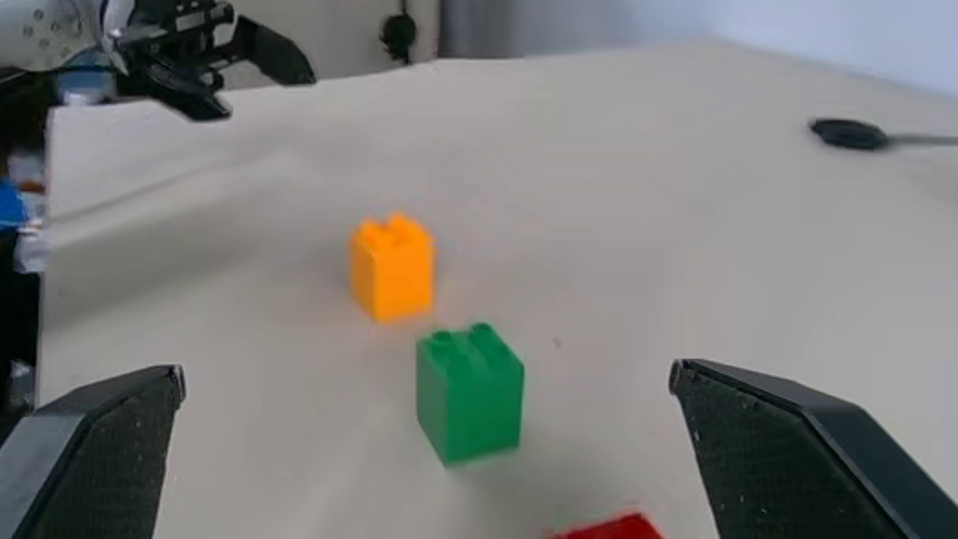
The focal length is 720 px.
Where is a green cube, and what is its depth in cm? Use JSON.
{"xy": [470, 379], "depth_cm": 24.3}
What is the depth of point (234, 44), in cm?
42.5
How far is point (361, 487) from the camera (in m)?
0.261
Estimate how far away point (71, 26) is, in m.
0.388
